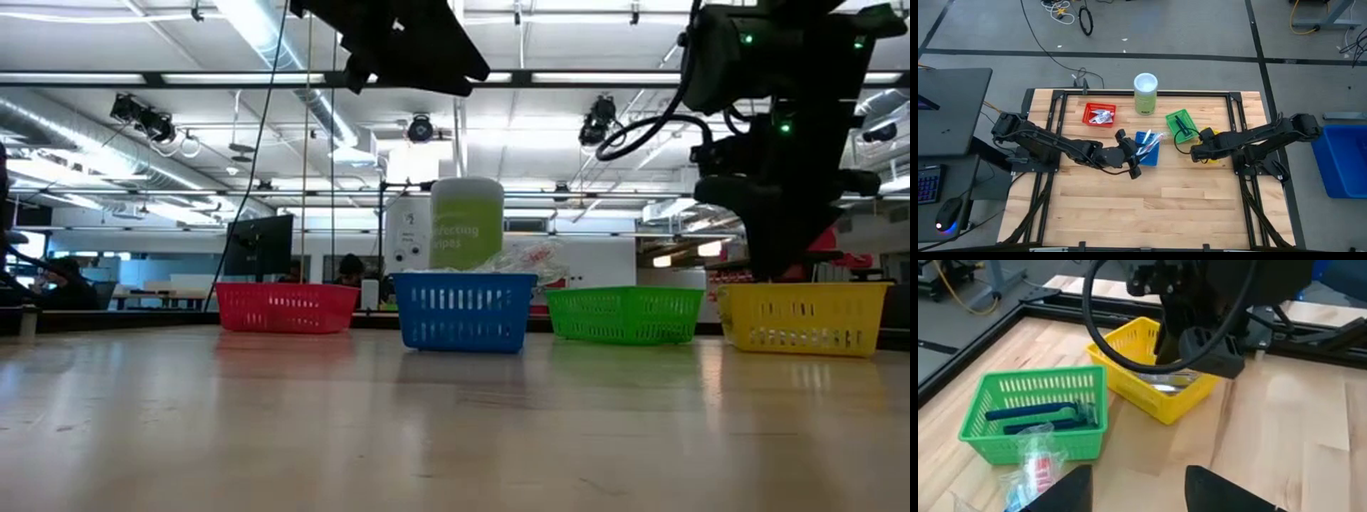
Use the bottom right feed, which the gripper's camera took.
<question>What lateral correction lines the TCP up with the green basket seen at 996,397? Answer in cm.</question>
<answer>left by 15.3 centimeters</answer>
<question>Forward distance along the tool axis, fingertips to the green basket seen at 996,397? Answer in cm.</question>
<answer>~31.9 centimeters</answer>
